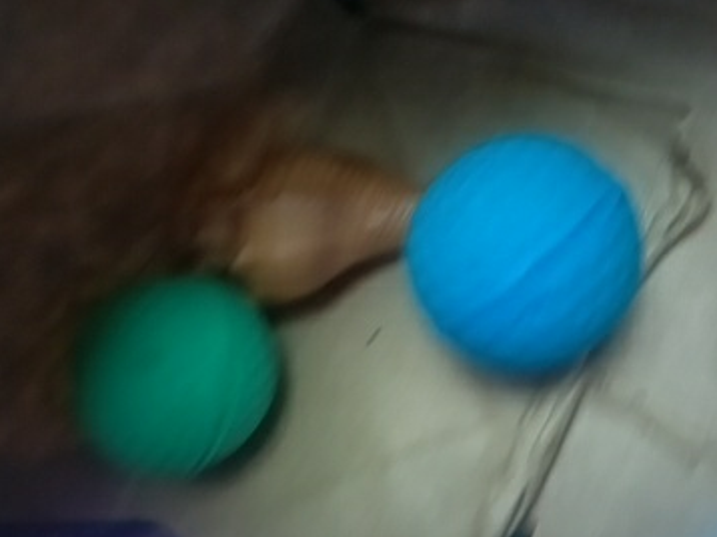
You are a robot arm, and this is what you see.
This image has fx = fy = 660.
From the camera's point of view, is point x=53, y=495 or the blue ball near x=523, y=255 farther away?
point x=53, y=495
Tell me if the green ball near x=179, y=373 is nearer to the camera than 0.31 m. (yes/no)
Yes.
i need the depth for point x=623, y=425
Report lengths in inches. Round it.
5
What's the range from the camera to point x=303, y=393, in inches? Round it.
6
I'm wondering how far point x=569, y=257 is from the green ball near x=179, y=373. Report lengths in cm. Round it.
8
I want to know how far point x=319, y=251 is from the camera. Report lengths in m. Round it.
0.14
